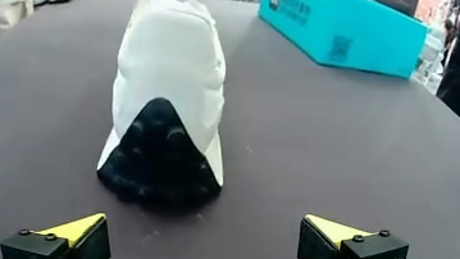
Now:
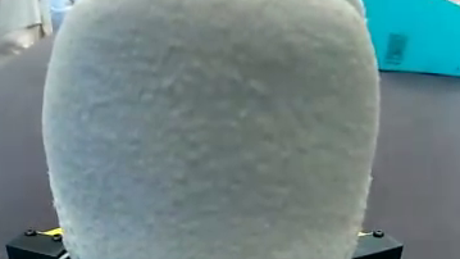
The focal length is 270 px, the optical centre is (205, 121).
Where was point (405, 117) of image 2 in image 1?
[337, 102]
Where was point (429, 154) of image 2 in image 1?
[351, 128]
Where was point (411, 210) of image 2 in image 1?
[329, 160]
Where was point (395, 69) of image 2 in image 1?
[338, 65]
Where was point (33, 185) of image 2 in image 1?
[61, 131]
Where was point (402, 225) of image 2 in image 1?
[320, 167]
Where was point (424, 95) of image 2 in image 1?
[361, 88]
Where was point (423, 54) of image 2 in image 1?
[367, 55]
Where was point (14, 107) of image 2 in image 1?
[25, 75]
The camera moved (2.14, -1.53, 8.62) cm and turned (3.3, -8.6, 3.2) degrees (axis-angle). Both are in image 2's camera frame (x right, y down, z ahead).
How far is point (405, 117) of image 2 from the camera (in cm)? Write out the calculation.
In image 1: (337, 102)
Lens distortion: too large to triangulate
Estimated depth ~ 22.8 cm
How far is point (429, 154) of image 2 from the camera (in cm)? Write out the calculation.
In image 1: (351, 128)
Lens distortion: too large to triangulate
Estimated depth ~ 17.6 cm
